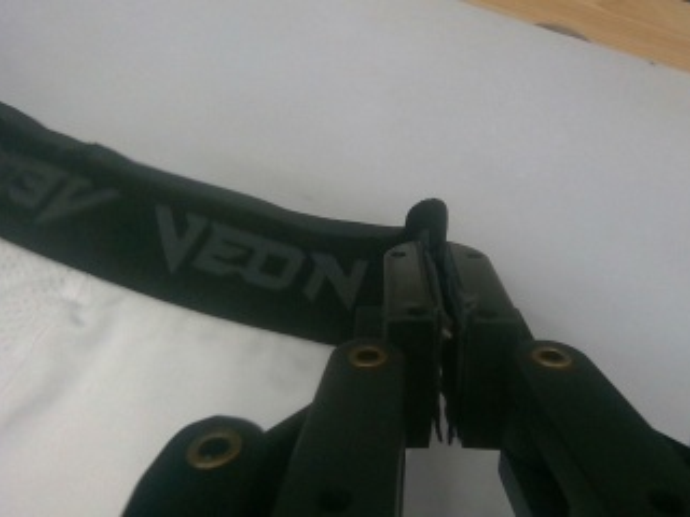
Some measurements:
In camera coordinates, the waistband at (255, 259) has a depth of 0.132 m.
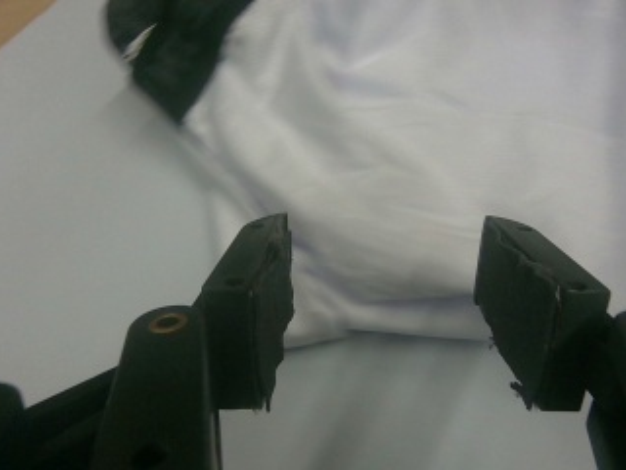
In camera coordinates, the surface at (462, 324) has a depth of 0.173 m.
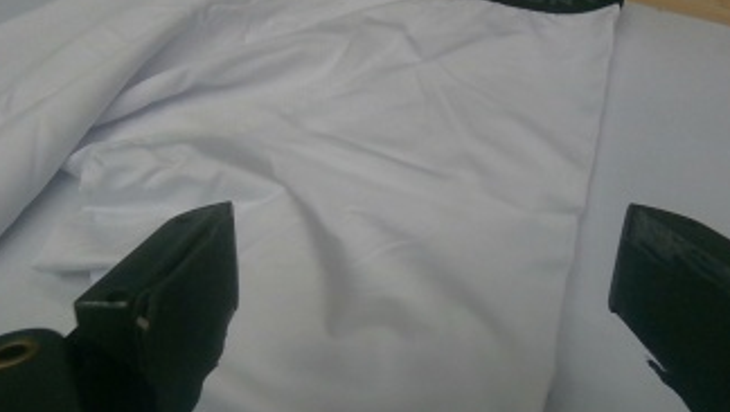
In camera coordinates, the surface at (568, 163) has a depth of 0.231 m.
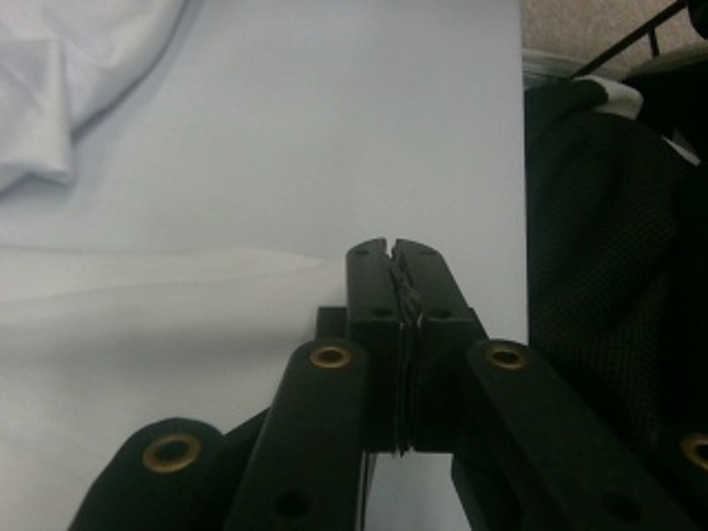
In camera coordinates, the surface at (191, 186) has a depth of 0.158 m.
